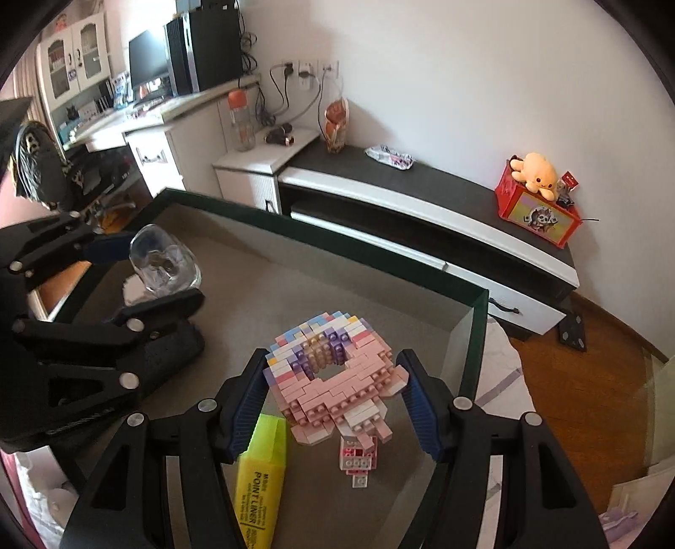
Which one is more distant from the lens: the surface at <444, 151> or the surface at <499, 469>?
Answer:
The surface at <444, 151>.
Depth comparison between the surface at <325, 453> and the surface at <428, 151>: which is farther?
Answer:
The surface at <428, 151>.
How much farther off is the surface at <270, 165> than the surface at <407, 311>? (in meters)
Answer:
About 0.653 m.
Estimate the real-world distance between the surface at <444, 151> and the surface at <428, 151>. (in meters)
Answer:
About 0.067 m.
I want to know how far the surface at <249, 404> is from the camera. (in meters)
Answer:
About 0.084 m.
